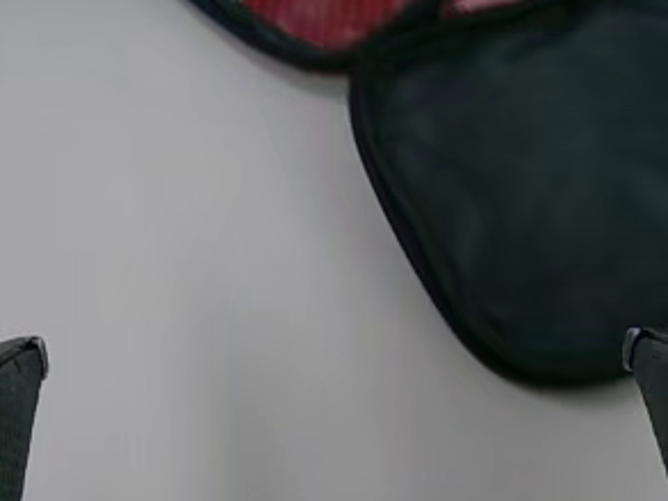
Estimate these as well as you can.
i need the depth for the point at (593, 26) 10.9 inches.
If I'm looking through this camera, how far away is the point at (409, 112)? 9.8 inches.
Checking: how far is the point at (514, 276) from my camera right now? 8.8 inches.
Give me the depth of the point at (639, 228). 9.4 inches.
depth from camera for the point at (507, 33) 10.6 inches.
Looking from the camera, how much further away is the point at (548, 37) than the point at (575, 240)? 1.5 inches.
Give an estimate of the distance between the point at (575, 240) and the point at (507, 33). 2.8 inches.
